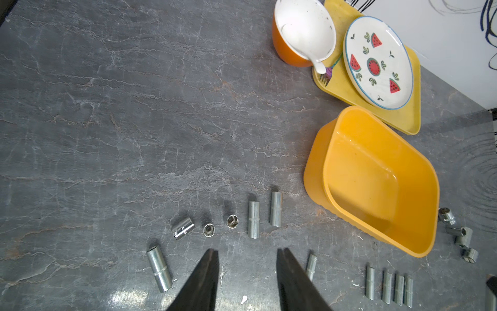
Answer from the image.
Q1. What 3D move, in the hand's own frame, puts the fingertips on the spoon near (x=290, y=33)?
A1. 3.2 in right; 5.3 in up; 12.6 in forward

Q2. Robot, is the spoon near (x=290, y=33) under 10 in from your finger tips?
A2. no

